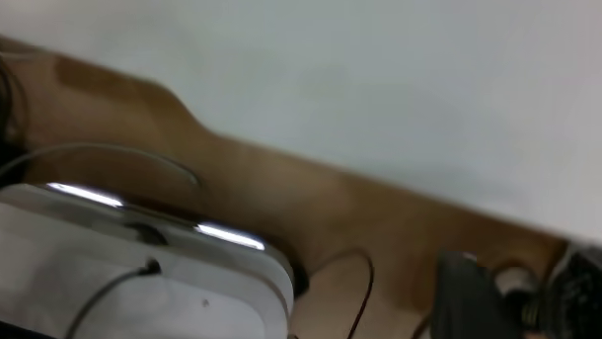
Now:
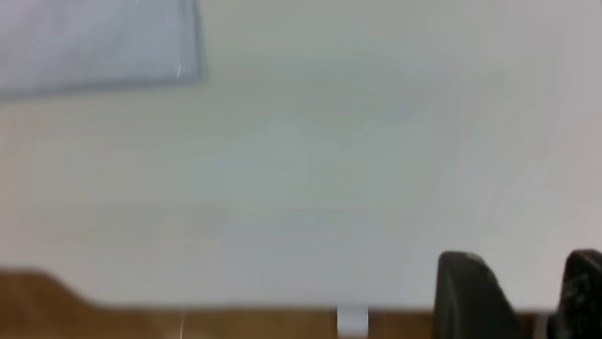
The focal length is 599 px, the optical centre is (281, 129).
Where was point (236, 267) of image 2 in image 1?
[335, 134]
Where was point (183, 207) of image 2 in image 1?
[298, 64]
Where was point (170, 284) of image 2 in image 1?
[271, 132]
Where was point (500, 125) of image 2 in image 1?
out of view
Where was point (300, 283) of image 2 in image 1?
[391, 165]
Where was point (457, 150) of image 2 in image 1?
[592, 78]
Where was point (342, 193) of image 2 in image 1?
[458, 91]
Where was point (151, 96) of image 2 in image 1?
out of view
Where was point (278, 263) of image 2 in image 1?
[375, 141]
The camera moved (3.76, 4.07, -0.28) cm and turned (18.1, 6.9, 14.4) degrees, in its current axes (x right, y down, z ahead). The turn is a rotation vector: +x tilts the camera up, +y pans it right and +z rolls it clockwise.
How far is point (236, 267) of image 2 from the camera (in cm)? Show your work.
Match in image 1: (335, 134)
Lens distortion: small
Without the rotation = (335, 134) rotated by (-18.1, -6.9, -14.4) degrees = (288, 323)
Parallax in y = 323 - 267 = 56 px
Pixels from centre = 323 - 129 = 194 px
Depth = (focal length * move down - pixels from centre * move ahead) / parallax = (599 * 4.07 - 194 * (-0.28)) / 56 = (2437.93 - (-54.32)) / 56 = 2492.25 / 56 = 44.5 cm
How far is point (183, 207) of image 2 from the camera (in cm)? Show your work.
Match in image 1: (298, 64)
Lens distortion: small
Without the rotation = (298, 64) rotated by (-18.1, -6.9, -14.4) degrees = (233, 261)
Parallax in y = 261 - 207 = 54 px
Pixels from centre = 261 - 129 = 132 px
Depth = (focal length * move down - pixels from centre * move ahead) / parallax = (599 * 4.07 - 132 * (-0.28)) / 54 = (2437.93 - (-36.96)) / 54 = 2474.89 / 54 = 45.8 cm
